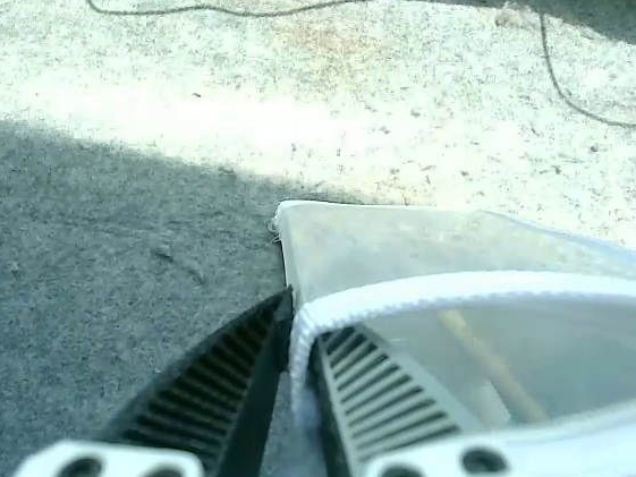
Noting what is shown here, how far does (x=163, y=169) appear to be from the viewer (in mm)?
320

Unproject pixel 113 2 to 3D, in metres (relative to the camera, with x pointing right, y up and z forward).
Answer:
(-0.139, 0.161, 0.345)

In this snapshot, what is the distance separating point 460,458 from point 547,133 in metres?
0.30

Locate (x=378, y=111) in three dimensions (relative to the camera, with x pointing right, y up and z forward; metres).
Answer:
(0.039, 0.082, 0.330)

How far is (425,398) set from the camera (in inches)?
3.64

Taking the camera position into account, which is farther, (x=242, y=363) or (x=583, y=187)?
(x=583, y=187)

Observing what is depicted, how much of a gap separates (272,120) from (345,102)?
4.9 cm

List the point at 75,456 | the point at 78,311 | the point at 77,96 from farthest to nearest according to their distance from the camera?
the point at 77,96 > the point at 78,311 > the point at 75,456

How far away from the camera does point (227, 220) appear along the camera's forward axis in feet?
1.03

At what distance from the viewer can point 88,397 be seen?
0.952 feet

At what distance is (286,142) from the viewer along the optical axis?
324mm

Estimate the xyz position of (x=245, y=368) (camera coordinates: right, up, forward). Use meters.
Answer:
(-0.015, -0.027, 0.106)

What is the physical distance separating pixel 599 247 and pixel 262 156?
21.1 cm

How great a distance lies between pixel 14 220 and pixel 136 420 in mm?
276

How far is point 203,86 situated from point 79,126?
0.08 m

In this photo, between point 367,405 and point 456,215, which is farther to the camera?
point 456,215

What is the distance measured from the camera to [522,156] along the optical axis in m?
0.32

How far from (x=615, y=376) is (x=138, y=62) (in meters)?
0.34

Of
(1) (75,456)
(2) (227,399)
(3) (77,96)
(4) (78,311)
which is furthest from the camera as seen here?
(3) (77,96)

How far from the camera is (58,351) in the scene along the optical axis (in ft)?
0.97

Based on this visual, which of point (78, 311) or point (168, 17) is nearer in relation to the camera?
point (78, 311)

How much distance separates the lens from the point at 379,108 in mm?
330

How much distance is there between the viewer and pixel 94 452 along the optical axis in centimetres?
7.5
